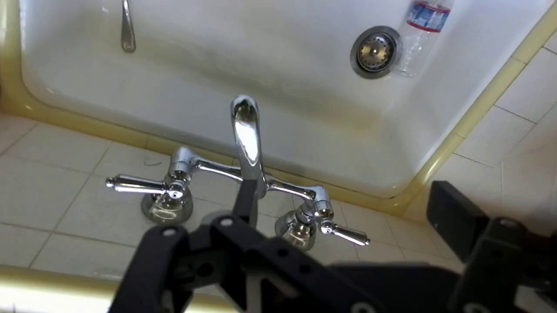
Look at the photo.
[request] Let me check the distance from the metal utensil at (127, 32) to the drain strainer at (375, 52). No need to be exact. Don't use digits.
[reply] Four hundred ninety-five millimetres
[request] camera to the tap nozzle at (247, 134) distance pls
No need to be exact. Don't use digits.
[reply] Three hundred thirty-one millimetres
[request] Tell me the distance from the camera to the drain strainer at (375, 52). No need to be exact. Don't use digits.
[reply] Six hundred seventy-two millimetres
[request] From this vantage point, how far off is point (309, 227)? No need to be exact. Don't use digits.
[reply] Five hundred two millimetres
